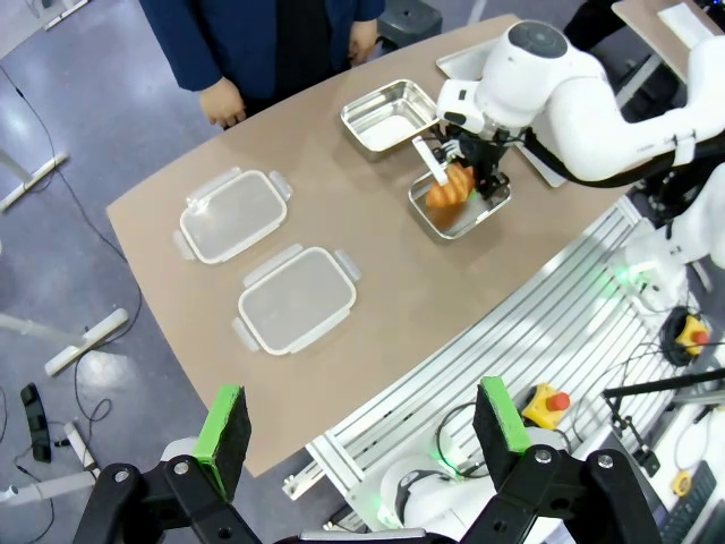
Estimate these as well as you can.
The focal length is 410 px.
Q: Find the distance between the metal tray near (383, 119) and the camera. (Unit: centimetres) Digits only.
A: 83
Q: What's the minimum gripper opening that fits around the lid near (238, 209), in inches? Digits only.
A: 8
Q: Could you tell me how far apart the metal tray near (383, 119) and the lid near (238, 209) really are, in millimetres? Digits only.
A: 356
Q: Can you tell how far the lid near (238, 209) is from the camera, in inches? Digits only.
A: 29
